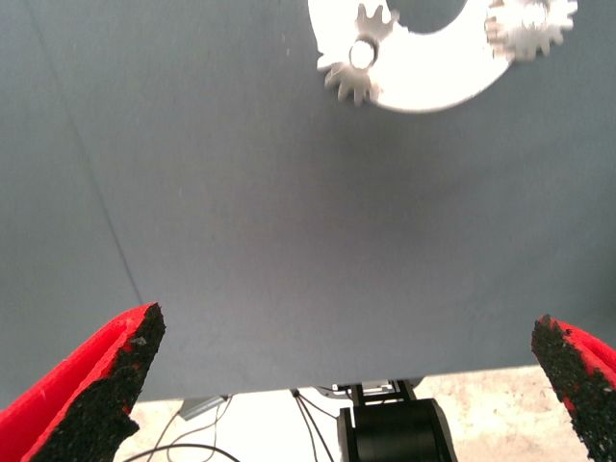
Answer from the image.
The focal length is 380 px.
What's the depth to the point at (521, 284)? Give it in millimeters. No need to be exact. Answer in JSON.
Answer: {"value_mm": 313}
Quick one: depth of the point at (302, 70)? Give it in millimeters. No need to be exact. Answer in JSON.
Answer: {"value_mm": 235}
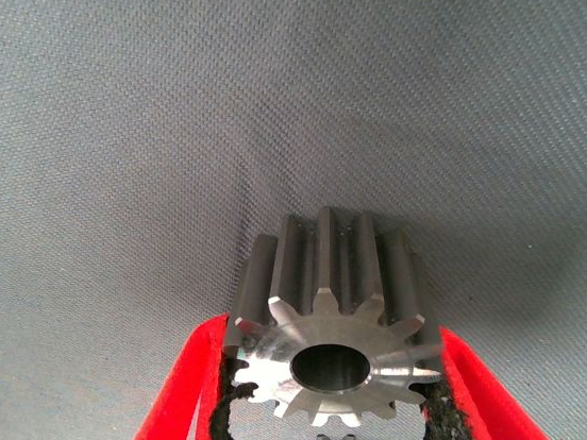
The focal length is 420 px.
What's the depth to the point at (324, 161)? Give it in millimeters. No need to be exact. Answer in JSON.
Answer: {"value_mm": 83}
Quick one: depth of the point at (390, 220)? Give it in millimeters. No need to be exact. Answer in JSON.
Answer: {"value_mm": 90}
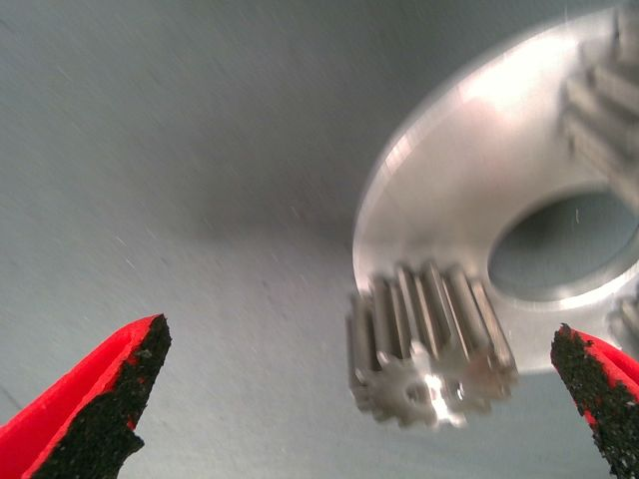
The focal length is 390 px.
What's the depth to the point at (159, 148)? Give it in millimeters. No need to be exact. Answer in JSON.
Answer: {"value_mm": 109}
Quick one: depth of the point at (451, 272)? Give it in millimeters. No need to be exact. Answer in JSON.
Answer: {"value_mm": 118}
